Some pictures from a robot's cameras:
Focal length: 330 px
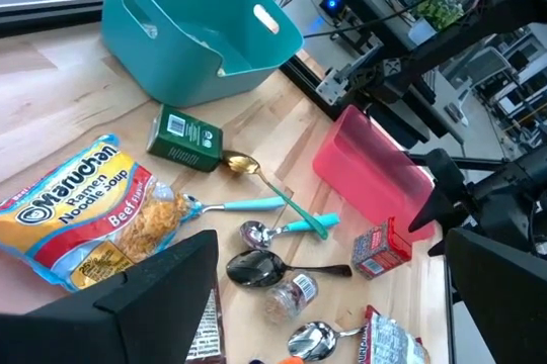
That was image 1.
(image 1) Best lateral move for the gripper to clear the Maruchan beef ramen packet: right.
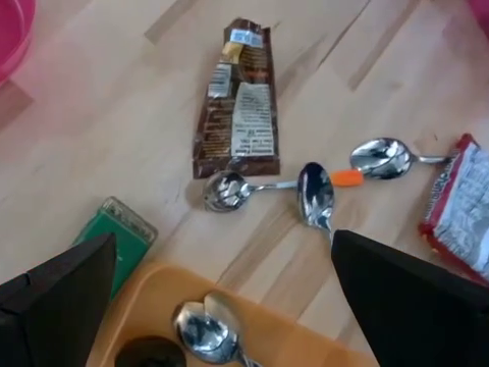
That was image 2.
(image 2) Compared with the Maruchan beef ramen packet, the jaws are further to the left in the image.
